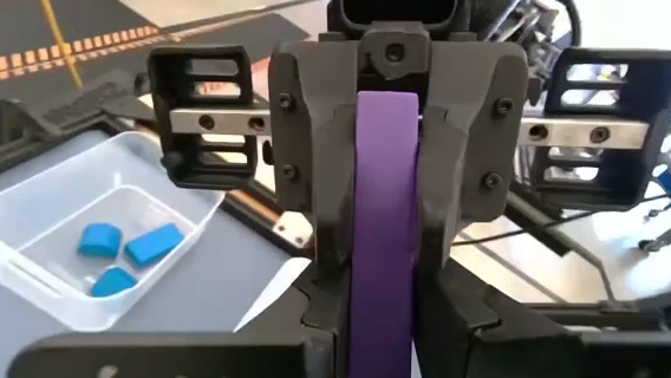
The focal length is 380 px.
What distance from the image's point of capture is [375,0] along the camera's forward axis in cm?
14.5

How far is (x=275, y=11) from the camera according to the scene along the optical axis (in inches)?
129.72

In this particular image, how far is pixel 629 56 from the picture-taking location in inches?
4.88

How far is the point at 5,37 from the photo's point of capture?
167.3 cm

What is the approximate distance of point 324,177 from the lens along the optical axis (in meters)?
0.092

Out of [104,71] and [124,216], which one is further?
[104,71]

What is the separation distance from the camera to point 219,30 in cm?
260.4

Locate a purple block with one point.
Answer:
(384,214)

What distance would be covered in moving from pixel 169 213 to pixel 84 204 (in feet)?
0.297

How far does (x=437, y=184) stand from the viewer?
0.089 meters

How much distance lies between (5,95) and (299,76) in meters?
1.868

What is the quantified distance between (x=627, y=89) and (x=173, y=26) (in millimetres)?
2677

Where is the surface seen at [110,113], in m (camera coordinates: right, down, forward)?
(-0.307, -0.102, 0.522)

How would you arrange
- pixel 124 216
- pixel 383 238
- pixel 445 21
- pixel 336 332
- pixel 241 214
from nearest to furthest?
pixel 336 332
pixel 383 238
pixel 445 21
pixel 124 216
pixel 241 214

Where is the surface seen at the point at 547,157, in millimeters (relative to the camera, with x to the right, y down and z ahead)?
(80, -12, 143)

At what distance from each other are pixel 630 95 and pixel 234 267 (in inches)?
16.80

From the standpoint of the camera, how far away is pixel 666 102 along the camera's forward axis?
5.15 inches

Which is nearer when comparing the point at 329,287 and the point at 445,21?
the point at 329,287
